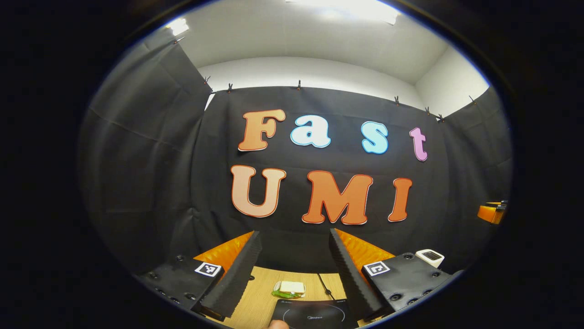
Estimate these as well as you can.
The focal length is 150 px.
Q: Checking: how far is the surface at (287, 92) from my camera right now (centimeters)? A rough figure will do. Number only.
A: 101
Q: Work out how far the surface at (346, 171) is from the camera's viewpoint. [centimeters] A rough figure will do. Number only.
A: 79
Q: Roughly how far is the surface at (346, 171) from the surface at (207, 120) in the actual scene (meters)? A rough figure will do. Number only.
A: 1.07
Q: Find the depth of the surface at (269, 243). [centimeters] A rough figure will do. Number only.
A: 73
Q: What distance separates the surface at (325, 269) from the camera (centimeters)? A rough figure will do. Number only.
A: 68
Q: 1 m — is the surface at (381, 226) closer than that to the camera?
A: Yes
